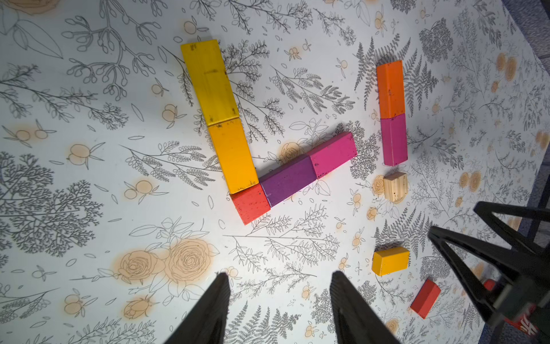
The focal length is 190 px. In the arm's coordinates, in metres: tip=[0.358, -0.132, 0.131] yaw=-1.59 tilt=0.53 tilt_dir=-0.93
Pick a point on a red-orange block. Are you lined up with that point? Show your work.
Red-orange block: at (251, 202)
Where the gripper would land: (231, 208)
Offset right in the picture ≈ 0.017 m
Offset up in the picture ≈ 0.008 m
Picture right, in the arm's axes = (cos(yaw), sin(yaw)) = (cos(-1.59), sin(-1.59)) = (-0.019, -1.000)
Picture up, in the arm's axes = (-sin(yaw), cos(yaw)) = (1.000, -0.019)
Move = offset right × picture right + offset up × picture up = 0.017 × (-0.019, -1.000) + 0.008 × (1.000, -0.019) = (0.008, -0.017) m
Target = tip + move = (0.358, -0.132) + (0.008, -0.017) = (0.366, -0.149) m
Length of the move = √(0.008² + (-0.017)²) = 0.019 m
Lined up (within 0.02 m)? 0.019 < 0.02, so yes
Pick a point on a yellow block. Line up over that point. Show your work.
Yellow block: at (203, 59)
Where the gripper would land: (231, 208)
Offset right in the picture ≈ -0.020 m
Offset up in the picture ≈ 0.124 m
Picture right, in the arm's axes = (cos(yaw), sin(yaw)) = (cos(-1.59), sin(-1.59)) = (-0.019, -1.000)
Picture up, in the arm's axes = (-sin(yaw), cos(yaw)) = (1.000, -0.019)
Move = offset right × picture right + offset up × picture up = -0.020 × (-0.019, -1.000) + 0.124 × (1.000, -0.019) = (0.124, 0.018) m
Target = tip + move = (0.358, -0.132) + (0.124, 0.018) = (0.482, -0.114) m
Length of the move = √(0.124² + 0.018²) = 0.125 m
Lined up to begin with (within 0.02 m)? 0.125 ≥ 0.02, so no
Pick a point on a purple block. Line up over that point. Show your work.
Purple block: at (295, 175)
Where the gripper would land: (231, 208)
Offset right in the picture ≈ 0.064 m
Offset up in the picture ≈ 0.030 m
Picture right, in the arm's axes = (cos(yaw), sin(yaw)) = (cos(-1.59), sin(-1.59)) = (-0.019, -1.000)
Picture up, in the arm's axes = (-sin(yaw), cos(yaw)) = (1.000, -0.019)
Move = offset right × picture right + offset up × picture up = 0.064 × (-0.019, -1.000) + 0.030 × (1.000, -0.019) = (0.029, -0.065) m
Target = tip + move = (0.358, -0.132) + (0.029, -0.065) = (0.387, -0.197) m
Length of the move = √(0.029² + (-0.065)²) = 0.071 m
Lined up to begin with (within 0.02 m)? 0.071 ≥ 0.02, so no
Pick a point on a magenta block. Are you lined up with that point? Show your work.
Magenta block: at (394, 125)
Where the gripper would land: (231, 208)
Offset right in the picture ≈ 0.205 m
Offset up in the picture ≈ 0.080 m
Picture right, in the arm's axes = (cos(yaw), sin(yaw)) = (cos(-1.59), sin(-1.59)) = (-0.019, -1.000)
Picture up, in the arm's axes = (-sin(yaw), cos(yaw)) = (1.000, -0.019)
Move = offset right × picture right + offset up × picture up = 0.205 × (-0.019, -1.000) + 0.080 × (1.000, -0.019) = (0.076, -0.207) m
Target = tip + move = (0.358, -0.132) + (0.076, -0.207) = (0.434, -0.339) m
Length of the move = √(0.076² + (-0.207)²) = 0.221 m
Lined up (within 0.02 m)? 0.221 ≥ 0.02, so no
